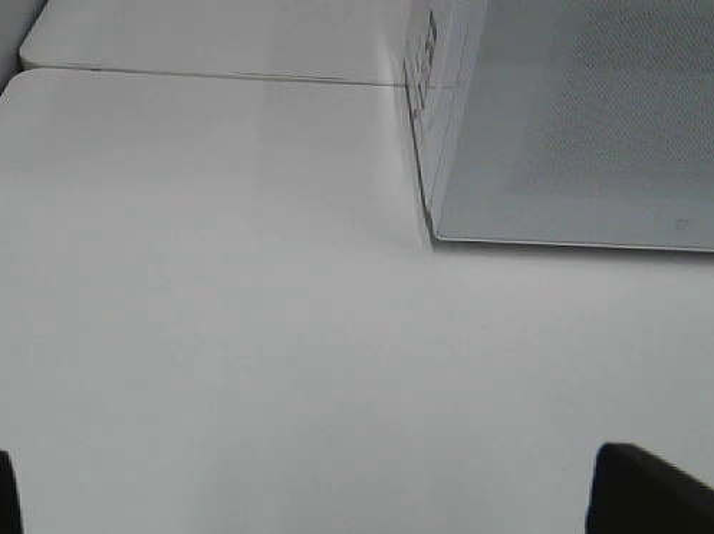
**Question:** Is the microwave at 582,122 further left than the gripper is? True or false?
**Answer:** false

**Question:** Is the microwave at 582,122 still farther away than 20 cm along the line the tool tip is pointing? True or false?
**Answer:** true

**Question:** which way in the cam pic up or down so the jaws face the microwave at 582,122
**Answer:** up

